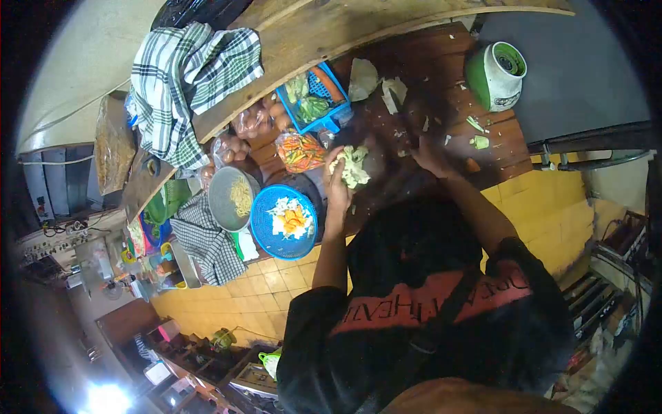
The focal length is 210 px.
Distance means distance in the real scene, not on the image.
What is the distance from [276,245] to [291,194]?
173 mm

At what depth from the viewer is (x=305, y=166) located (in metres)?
0.635

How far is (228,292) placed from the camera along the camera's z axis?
192.2 cm

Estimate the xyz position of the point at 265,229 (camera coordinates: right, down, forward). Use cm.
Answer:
(-24.1, 7.2, 68.1)

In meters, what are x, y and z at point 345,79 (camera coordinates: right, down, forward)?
(0.023, -0.426, 0.612)

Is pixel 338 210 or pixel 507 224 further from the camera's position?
pixel 338 210

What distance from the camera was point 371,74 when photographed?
20.67 inches

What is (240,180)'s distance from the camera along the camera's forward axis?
730 millimetres

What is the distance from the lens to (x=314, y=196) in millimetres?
696

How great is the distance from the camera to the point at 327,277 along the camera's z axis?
0.467 m

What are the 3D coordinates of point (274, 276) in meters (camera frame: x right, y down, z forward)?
(-0.546, 0.584, 1.695)

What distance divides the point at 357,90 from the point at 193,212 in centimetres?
77.4

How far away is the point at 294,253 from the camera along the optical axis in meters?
0.666

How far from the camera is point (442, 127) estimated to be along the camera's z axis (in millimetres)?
546

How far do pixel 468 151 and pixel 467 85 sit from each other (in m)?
0.218

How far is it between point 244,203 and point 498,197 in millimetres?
1492

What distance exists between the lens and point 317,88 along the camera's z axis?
63.6cm

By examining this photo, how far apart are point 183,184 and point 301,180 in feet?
1.971

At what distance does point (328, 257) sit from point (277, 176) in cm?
38.2
